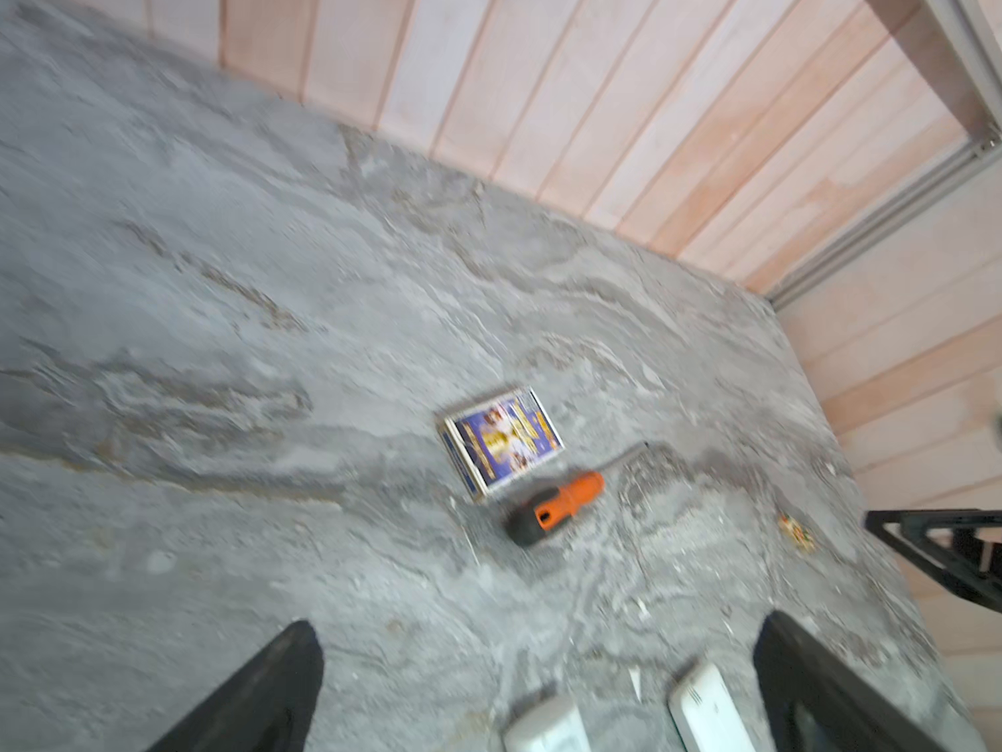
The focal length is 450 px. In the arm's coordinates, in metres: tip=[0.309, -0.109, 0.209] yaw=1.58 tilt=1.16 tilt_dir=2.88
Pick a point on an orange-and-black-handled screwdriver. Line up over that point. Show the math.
Orange-and-black-handled screwdriver: pixel (552, 507)
Going straight down, the gripper lands at: (333, 696)
Gap right in the picture ≈ 0.119 m
Gap up in the picture ≈ 0.107 m
Picture right, in the arm's axes = (cos(yaw), sin(yaw)) = (cos(1.58), sin(1.58)) = (-0.009, 1.000)
Picture up, in the arm's axes = (-sin(yaw), cos(yaw)) = (-1.000, -0.009)
Move = gap right · picture right + gap up · picture up = 0.119 · (-0.009, 1.000) + 0.107 · (-1.000, -0.009) = (-0.108, 0.118) m
Target = tip + move = (0.309, -0.109) + (-0.108, 0.118) = (0.201, 0.009) m
Length of the move = √((-0.108)² + 0.118²) = 0.160 m
Lined up before moving (within 0.02 m)? 0.160 ≥ 0.02, so no
